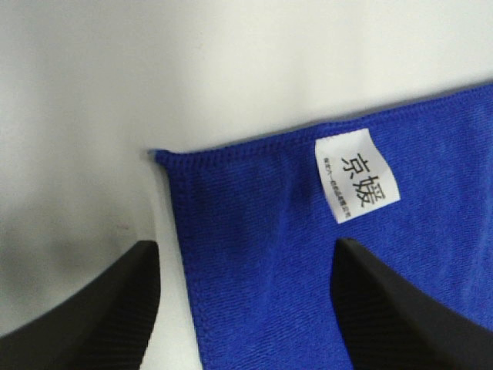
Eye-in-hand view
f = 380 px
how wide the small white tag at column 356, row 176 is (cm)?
2.5
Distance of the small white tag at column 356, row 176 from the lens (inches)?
5.7
